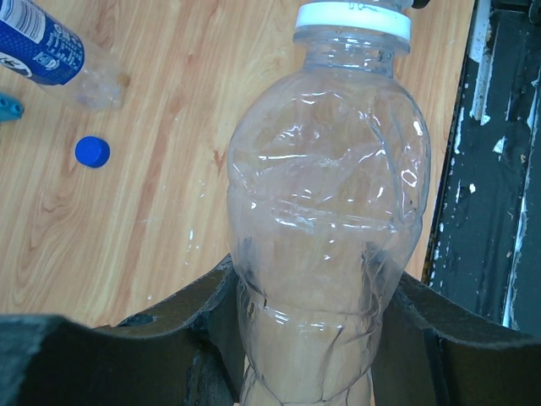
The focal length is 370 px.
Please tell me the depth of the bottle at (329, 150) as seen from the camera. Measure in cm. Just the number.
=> 8.7
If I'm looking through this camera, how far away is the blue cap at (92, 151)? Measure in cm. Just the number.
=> 35.2
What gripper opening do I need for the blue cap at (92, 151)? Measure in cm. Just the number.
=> 3.1
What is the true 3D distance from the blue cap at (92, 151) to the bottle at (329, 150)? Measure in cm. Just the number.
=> 34.6
